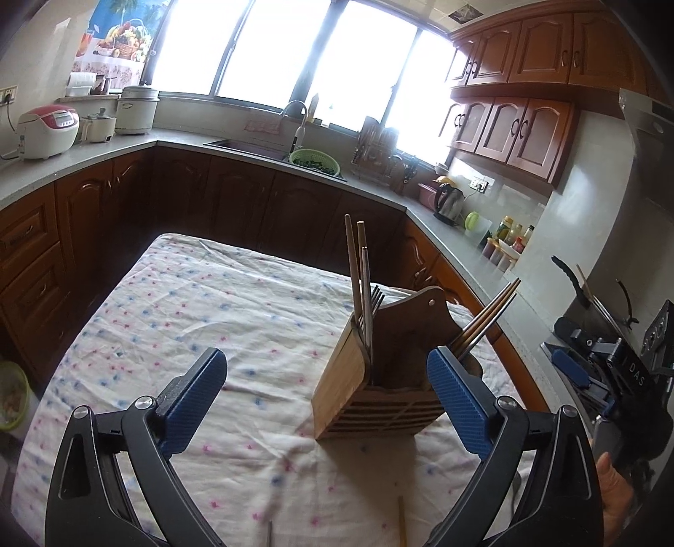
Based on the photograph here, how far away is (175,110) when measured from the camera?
137.2 centimetres

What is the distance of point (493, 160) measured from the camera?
3.388 ft

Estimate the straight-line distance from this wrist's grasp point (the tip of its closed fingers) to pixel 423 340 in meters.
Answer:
0.161

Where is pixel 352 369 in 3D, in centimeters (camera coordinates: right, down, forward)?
(2.3, 7.6, 20.2)

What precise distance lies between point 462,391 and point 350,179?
57.36 inches

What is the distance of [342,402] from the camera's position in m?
0.205

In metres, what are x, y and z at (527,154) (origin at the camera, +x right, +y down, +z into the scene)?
(0.897, -0.537, 0.790)

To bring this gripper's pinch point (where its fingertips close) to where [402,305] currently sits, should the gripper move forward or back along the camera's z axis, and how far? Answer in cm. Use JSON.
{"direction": "forward", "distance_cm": 9.9}

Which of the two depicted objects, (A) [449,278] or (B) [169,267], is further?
(A) [449,278]

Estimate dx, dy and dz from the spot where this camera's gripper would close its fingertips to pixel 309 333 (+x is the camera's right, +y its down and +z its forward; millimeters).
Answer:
(-21, 51, 251)

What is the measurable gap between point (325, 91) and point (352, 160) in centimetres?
64.1

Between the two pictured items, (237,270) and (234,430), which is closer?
(234,430)

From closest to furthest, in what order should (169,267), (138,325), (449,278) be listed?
(138,325) < (169,267) < (449,278)

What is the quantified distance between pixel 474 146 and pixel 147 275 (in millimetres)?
1574

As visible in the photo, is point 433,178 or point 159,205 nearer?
point 159,205

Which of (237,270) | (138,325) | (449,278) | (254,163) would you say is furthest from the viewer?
(254,163)

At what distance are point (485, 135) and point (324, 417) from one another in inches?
59.49

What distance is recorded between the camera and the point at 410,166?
151.1 centimetres

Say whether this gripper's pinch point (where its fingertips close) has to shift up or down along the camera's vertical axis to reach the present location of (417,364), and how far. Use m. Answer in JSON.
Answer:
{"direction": "down", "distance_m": 0.046}

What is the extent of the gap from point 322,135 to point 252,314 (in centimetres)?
154.0

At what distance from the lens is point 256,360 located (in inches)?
12.18

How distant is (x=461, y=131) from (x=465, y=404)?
1762 mm

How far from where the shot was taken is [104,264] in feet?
2.937

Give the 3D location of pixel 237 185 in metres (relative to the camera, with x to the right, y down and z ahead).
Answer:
(-0.434, -0.452, 1.194)

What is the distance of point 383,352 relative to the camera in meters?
0.241

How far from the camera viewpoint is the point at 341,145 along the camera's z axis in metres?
1.587

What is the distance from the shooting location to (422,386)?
0.674 feet
